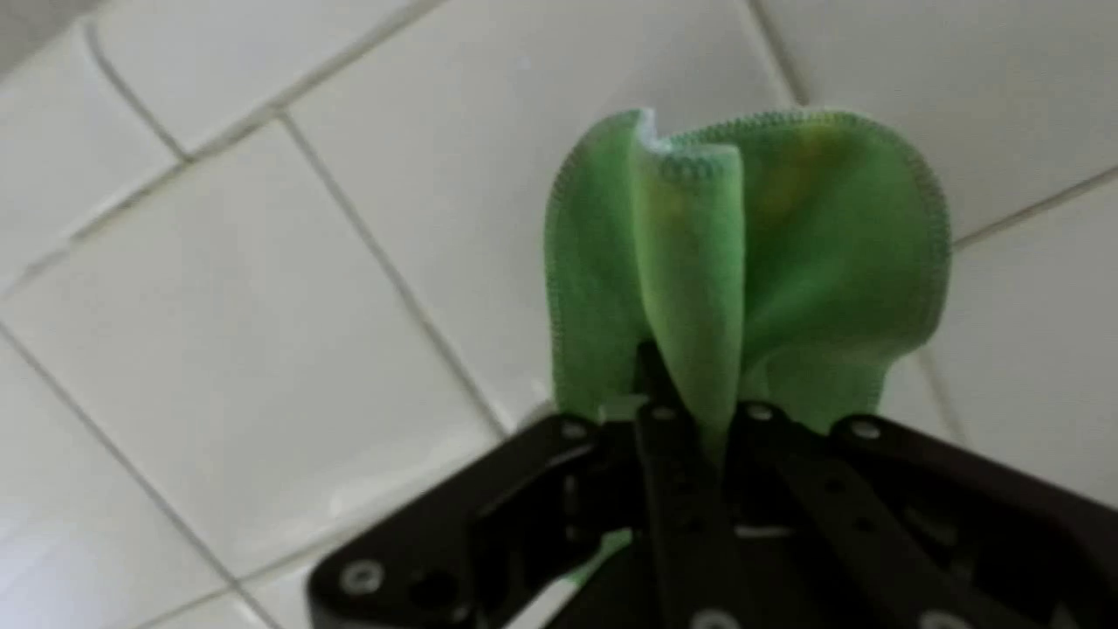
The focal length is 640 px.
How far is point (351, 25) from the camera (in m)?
0.150
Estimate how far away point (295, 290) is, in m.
0.174
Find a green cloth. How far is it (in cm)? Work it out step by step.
Position in the image: (747, 238)
Edge pixels: (547, 285), (944, 289)
Apparent size = √((944 - 547)² + (289 - 285)²) = 397 px
Real size ≈ 8.9 cm
Distance = focal length · real size / apparent size = 640 · 8.9 / 397 = 14.3 cm
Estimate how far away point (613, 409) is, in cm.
14.3
